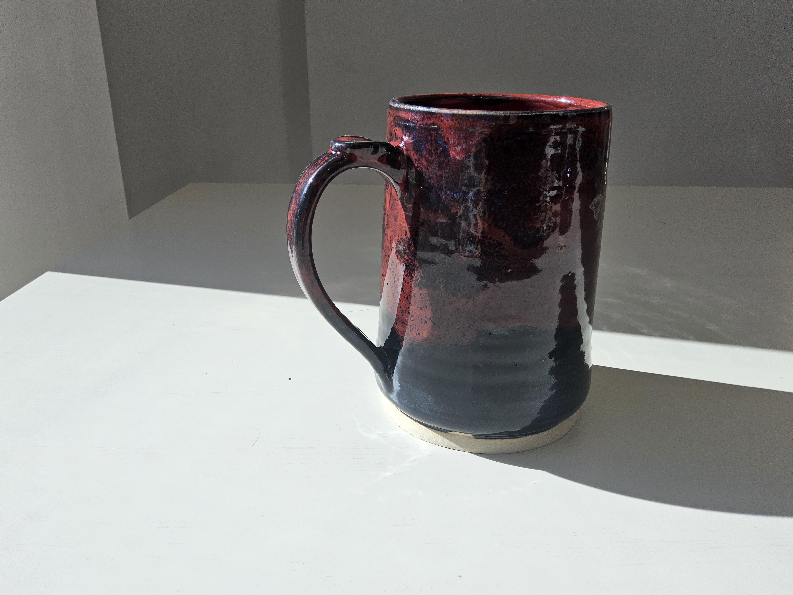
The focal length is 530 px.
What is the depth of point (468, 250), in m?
0.162
